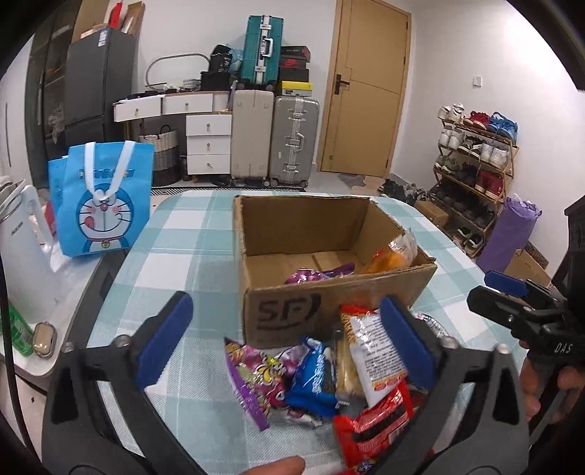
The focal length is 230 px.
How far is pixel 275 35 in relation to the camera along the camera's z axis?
1330 millimetres

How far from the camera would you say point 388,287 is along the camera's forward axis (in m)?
0.215

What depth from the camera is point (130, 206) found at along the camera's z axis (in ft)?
1.503

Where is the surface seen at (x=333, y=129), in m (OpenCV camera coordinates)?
(0.531, -1.097, 2.277)

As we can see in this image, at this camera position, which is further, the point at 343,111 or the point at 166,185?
the point at 343,111

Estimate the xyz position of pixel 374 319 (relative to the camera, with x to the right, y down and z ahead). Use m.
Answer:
(0.084, 0.086, 0.190)

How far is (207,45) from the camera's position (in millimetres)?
1479

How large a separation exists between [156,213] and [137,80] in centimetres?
208.7

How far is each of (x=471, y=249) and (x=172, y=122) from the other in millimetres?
2840

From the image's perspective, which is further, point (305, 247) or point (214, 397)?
point (305, 247)

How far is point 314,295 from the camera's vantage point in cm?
18.9

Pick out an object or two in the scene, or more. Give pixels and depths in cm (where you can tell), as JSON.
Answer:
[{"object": "tablecloth", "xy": [190, 256], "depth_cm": 36.3}, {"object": "purple bag", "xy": [318, 275]}, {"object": "box", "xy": [329, 303], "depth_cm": 20.2}]

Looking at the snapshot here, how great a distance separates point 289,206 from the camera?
1.064ft

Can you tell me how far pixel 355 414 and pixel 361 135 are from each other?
2.650 m

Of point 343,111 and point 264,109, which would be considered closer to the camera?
point 264,109

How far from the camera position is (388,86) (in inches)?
79.71

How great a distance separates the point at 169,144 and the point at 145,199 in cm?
150.4

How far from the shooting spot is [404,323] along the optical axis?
0.080m
